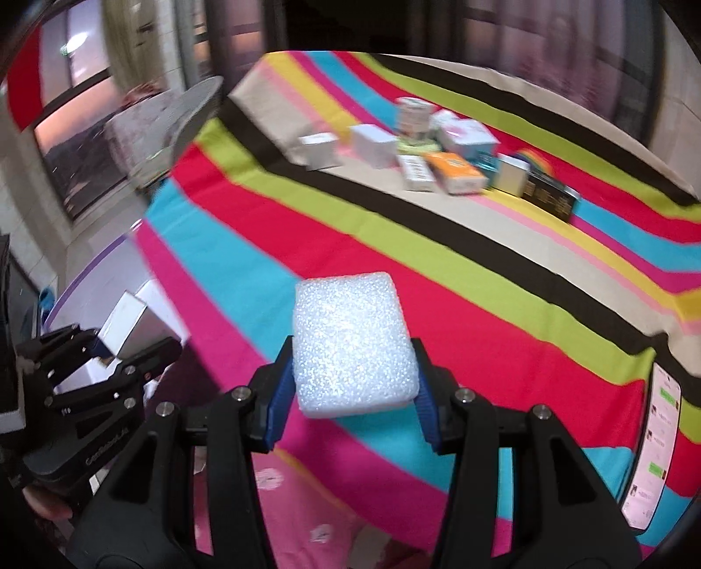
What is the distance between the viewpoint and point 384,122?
411 mm

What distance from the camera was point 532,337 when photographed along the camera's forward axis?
17.3 centimetres

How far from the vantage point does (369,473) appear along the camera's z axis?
12.3cm

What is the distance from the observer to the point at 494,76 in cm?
35.5

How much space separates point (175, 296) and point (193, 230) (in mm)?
99

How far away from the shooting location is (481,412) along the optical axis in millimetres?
66

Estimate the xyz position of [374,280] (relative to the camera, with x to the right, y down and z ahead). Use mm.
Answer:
(9, 2, 123)

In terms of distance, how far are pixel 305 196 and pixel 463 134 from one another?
0.878 feet

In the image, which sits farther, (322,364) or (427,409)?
(322,364)

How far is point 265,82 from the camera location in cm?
32.3

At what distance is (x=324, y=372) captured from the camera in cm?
9.6

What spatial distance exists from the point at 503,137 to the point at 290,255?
428mm

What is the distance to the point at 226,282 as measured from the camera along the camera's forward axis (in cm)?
21.7

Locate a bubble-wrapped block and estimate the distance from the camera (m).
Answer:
[353, 342], 0.104 m

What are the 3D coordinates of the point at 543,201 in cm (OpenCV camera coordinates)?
(25.3, -9.8, 28.7)

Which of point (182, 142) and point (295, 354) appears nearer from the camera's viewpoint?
point (295, 354)

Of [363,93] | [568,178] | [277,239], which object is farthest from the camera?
[363,93]

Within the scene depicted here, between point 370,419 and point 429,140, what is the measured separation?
0.384 meters
